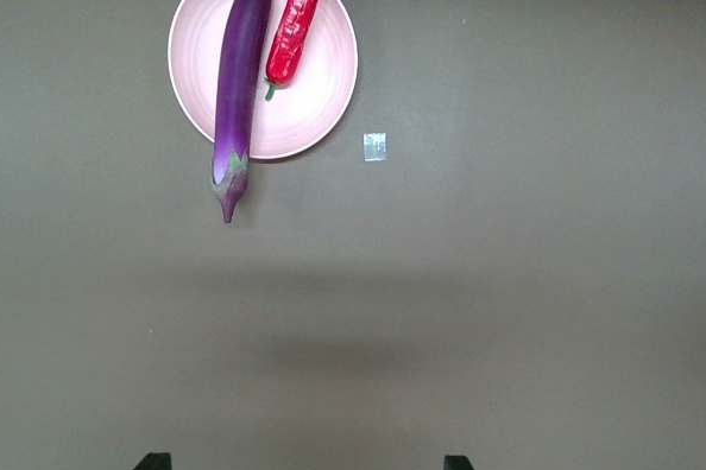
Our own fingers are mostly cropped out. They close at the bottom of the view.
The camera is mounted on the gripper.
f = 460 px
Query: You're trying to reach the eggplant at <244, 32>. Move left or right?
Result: Confirmed: left.
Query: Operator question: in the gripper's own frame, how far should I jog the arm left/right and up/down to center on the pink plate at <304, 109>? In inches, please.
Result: To line the gripper up with the pink plate at <304, 109> in its own frame, it should move 1.1 in left and 9.0 in up.
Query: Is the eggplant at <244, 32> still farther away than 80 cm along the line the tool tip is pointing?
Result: No
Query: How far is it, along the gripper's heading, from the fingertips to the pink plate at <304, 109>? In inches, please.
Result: The pink plate at <304, 109> is 14.3 in ahead.
